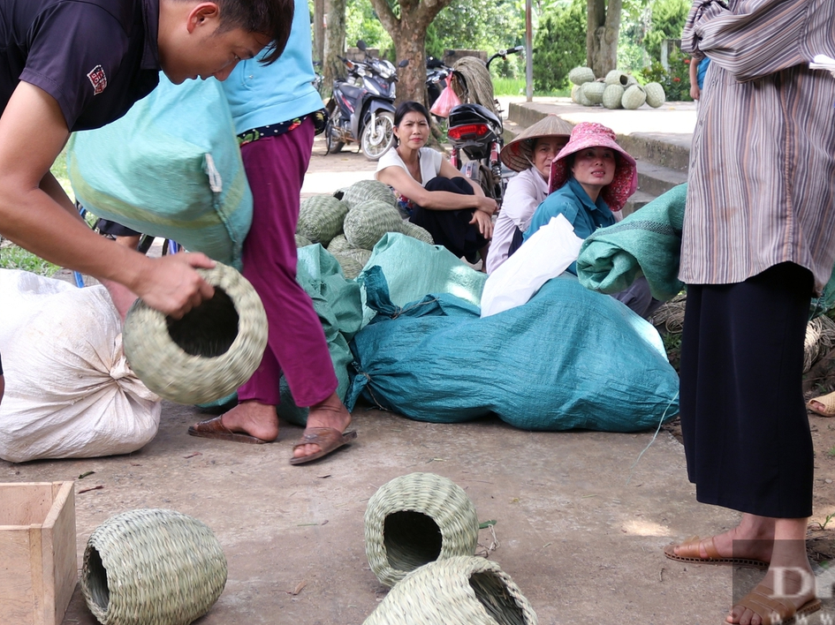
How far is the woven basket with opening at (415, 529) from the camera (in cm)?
298.6
